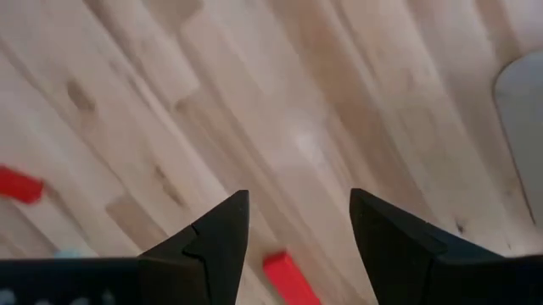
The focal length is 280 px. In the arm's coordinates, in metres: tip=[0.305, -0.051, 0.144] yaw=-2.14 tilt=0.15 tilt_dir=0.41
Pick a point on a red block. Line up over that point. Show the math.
Red block: at (21, 187)
Spot straight below the gripper: (309, 128)
Offset right in the picture ≈ -0.303 m
Offset up in the picture ≈ -0.066 m
Picture right, in the arm's axes = (cos(yaw), sin(yaw)) = (cos(-2.14), sin(-2.14)) = (-0.539, -0.842)
Picture up, in the arm's axes = (-sin(yaw), cos(yaw)) = (0.842, -0.539)
Move = offset right · picture right + offset up · picture up = -0.303 · (-0.539, -0.842) + (-0.066) · (0.842, -0.539) = (0.108, 0.291) m
New position = tip + move = (0.305, -0.051) + (0.108, 0.291) = (0.413, 0.240) m
Length of the move = √(0.108² + 0.291²) = 0.310 m
Lined up before moving (within 0.02 m)? 0.310 ≥ 0.02, so no
